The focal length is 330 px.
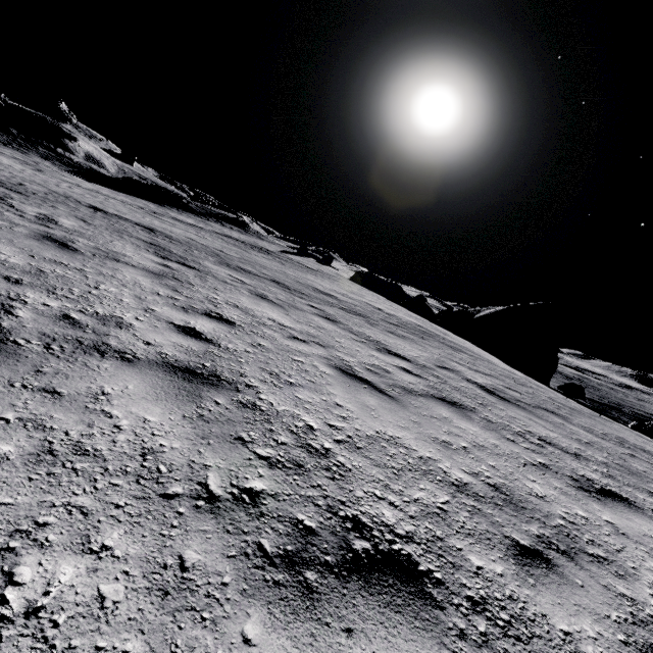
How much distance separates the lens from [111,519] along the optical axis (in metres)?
1.50

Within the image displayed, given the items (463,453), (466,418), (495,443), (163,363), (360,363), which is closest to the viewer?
(163,363)

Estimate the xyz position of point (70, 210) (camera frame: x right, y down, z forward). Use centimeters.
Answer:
(-775, -351, 991)

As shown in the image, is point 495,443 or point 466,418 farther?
point 466,418

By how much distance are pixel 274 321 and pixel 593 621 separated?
536 cm

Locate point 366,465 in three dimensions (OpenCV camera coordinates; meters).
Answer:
(0.34, 1.16, 2.72)

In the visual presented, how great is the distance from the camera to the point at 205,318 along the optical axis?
4844 millimetres

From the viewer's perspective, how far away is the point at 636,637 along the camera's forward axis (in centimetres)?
203

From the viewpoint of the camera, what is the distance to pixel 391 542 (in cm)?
201

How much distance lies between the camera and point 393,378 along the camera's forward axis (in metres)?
5.61

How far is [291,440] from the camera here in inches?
105

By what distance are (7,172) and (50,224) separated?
9955mm

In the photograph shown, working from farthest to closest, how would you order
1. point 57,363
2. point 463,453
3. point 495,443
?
point 495,443 → point 463,453 → point 57,363

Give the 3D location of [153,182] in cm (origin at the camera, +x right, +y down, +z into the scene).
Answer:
(-3263, -2724, 6159)

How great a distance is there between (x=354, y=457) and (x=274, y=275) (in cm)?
1169

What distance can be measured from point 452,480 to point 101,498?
275cm

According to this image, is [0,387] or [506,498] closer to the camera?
[0,387]

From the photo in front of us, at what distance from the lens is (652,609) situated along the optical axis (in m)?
2.34

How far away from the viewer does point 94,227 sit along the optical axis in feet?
28.7

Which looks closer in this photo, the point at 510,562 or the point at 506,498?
the point at 510,562

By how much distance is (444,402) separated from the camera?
17.5 ft

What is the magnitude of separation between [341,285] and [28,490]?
68.4ft

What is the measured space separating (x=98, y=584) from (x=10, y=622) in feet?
0.80
